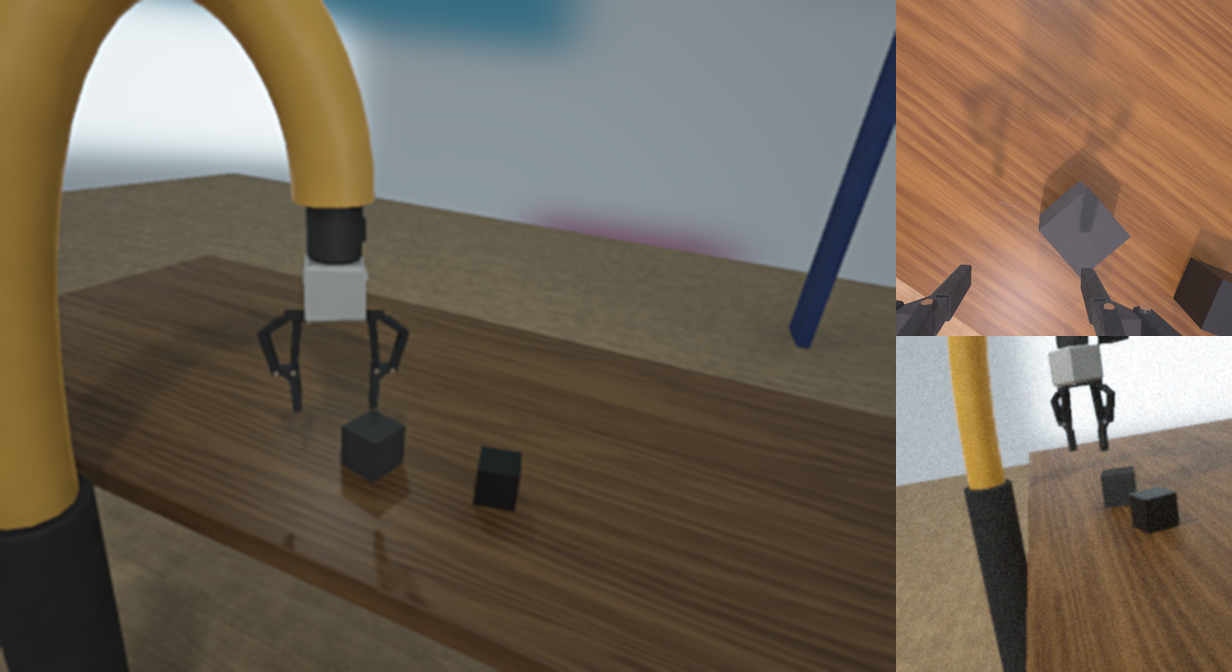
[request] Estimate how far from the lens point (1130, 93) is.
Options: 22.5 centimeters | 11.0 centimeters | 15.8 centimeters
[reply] 22.5 centimeters
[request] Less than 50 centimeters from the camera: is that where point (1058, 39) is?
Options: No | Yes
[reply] Yes
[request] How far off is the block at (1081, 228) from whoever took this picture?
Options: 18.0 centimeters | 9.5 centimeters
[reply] 18.0 centimeters
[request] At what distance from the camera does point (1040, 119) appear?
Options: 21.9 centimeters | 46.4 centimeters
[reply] 21.9 centimeters
